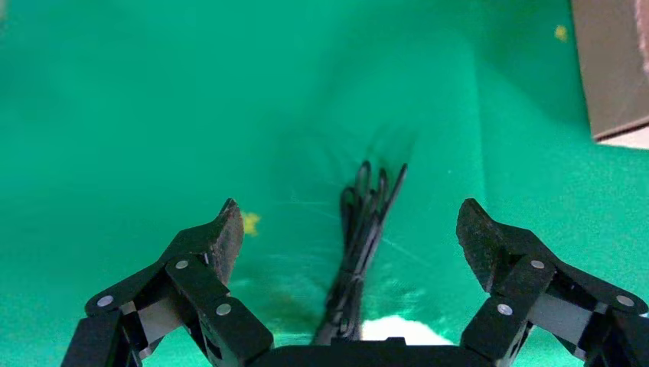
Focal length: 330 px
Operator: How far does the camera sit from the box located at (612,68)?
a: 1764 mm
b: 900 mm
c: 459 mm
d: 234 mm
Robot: d: 234 mm
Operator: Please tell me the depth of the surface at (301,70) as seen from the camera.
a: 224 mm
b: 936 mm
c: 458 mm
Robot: a: 224 mm
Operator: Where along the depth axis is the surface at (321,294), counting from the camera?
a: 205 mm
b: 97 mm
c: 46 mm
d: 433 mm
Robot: a: 205 mm
